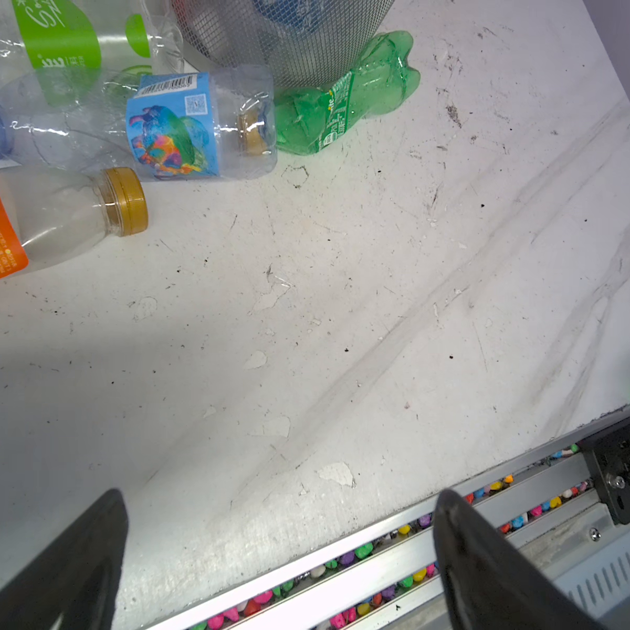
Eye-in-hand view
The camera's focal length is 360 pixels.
Measured from the gripper's fingertips, the farther of the blue-capped bottle at x=169, y=125 and the green label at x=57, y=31 is the green label.
Relative to the gripper, the all-green bottle at x=316, y=114 is on the right.
